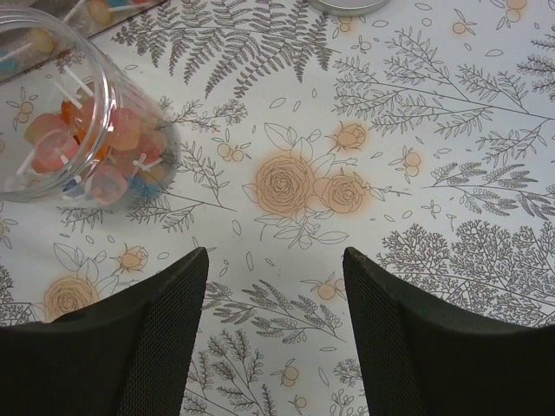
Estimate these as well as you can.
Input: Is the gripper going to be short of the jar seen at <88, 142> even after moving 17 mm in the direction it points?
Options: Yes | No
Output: Yes
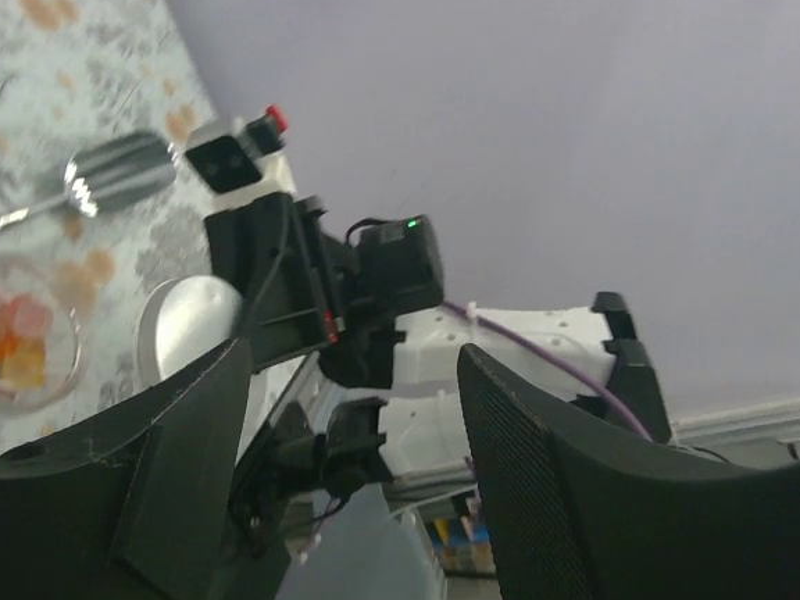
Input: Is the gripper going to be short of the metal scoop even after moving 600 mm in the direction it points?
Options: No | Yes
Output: No
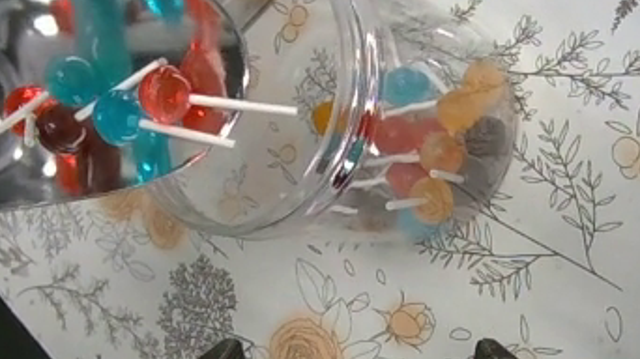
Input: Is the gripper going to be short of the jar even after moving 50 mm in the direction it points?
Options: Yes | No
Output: Yes
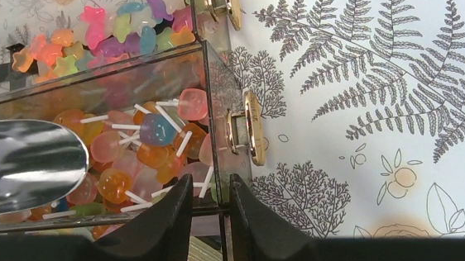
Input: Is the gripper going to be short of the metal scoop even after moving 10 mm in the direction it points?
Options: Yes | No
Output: Yes
